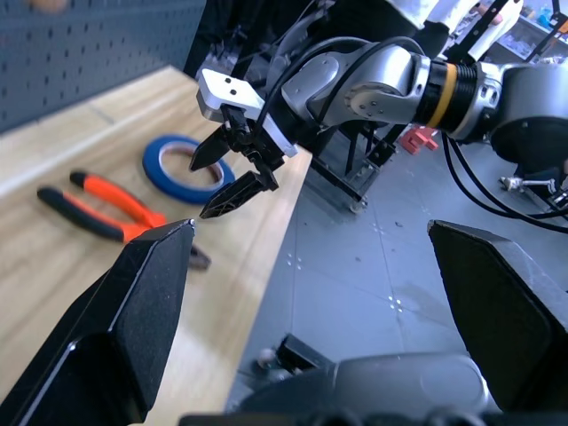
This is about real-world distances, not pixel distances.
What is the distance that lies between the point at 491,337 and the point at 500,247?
0.065ft

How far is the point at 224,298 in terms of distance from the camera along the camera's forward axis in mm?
311

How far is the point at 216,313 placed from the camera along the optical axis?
0.972 ft

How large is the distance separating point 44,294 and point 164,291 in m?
0.217

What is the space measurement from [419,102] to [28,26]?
1.106ft

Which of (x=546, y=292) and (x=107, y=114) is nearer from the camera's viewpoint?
(x=546, y=292)

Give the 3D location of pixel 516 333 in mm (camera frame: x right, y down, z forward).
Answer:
(45, 23, 67)

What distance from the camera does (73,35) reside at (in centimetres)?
33.8

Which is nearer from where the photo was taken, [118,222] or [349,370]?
[118,222]

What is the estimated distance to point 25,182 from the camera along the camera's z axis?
0.295 metres

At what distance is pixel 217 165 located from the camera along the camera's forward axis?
0.427 metres

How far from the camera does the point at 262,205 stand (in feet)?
1.400

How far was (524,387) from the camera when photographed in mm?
65

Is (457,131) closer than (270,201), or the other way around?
(457,131)

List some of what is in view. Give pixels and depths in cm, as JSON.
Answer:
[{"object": "tape", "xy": [161, 173], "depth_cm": 37.4}]

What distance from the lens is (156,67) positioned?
540mm

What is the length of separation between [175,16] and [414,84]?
39.0cm

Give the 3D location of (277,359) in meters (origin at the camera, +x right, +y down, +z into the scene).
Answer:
(-0.016, 0.401, 0.958)
